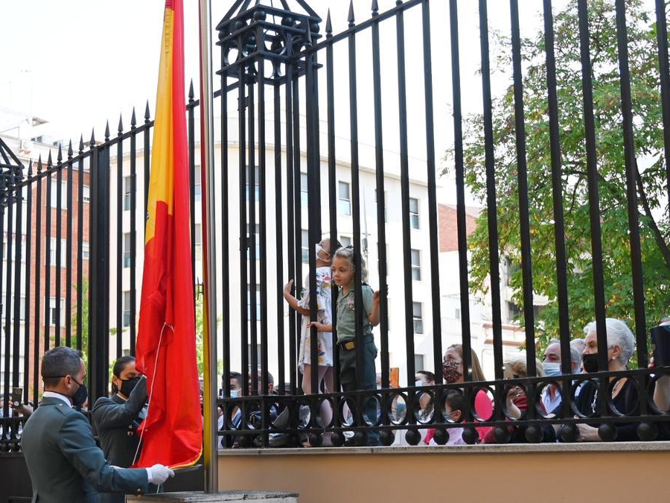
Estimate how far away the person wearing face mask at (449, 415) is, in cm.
514.1
